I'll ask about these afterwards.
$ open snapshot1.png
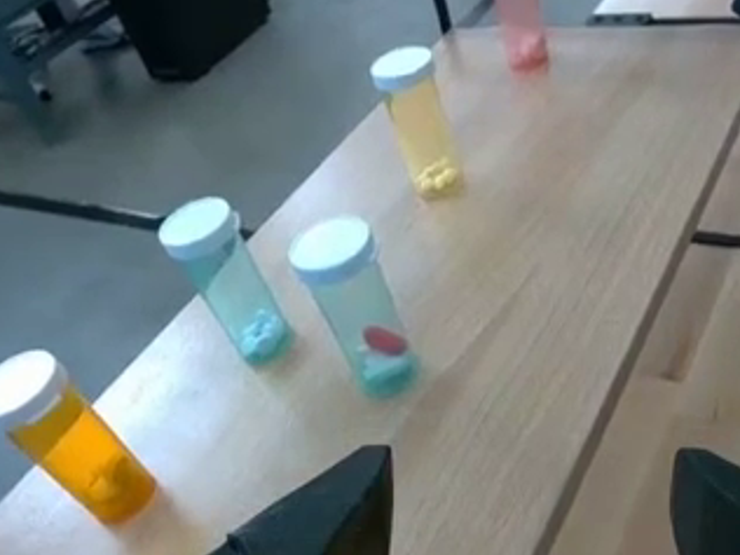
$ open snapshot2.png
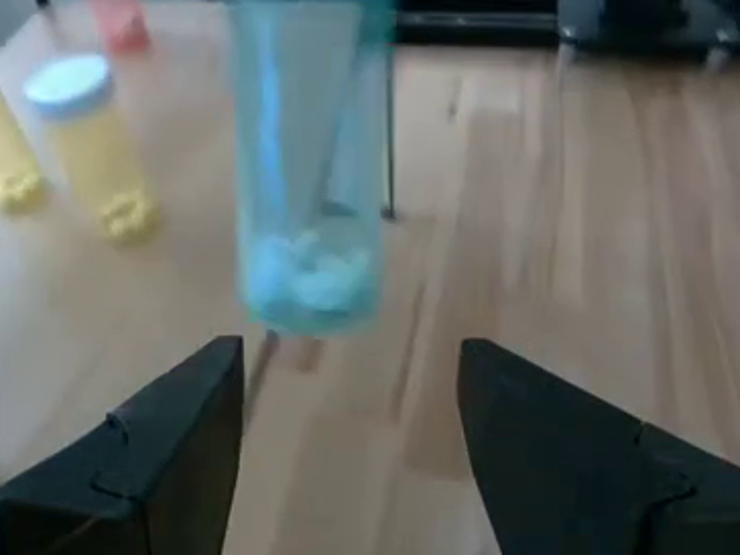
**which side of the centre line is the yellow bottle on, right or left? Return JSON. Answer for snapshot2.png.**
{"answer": "left"}

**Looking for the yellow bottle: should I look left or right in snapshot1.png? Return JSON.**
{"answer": "left"}

